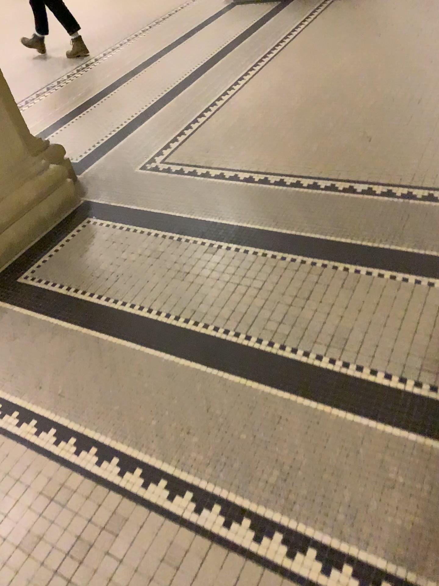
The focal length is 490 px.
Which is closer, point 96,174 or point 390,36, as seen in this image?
point 96,174

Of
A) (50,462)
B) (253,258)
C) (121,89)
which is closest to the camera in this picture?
(50,462)

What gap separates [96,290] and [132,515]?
3.03 ft

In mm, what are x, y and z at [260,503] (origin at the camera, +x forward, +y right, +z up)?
(1173, 102, -523)

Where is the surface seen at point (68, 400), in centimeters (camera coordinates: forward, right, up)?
(151, -47, -35)

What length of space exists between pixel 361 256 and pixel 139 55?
345cm

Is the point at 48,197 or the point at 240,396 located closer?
the point at 240,396

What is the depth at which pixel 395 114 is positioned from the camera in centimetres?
258

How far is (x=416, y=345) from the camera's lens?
4.75 feet

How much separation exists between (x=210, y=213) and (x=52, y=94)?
2529 mm

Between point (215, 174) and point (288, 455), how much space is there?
1.57 m

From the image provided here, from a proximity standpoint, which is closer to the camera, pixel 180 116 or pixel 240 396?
pixel 240 396

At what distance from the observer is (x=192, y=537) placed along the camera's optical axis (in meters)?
1.14

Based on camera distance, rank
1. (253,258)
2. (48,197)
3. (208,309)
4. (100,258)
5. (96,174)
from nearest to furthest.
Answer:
(208,309), (253,258), (100,258), (48,197), (96,174)

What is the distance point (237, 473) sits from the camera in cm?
124

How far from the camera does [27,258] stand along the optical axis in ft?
7.12

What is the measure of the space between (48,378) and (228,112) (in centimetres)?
206

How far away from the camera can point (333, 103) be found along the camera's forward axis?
2.84 m

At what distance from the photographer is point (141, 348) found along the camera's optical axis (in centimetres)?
164

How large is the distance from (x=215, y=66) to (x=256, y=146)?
147 cm

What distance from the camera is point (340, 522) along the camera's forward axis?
3.64ft

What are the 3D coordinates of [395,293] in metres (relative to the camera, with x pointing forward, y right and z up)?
(1.61, 0.59, -0.02)

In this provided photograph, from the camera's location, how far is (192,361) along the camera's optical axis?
156 centimetres
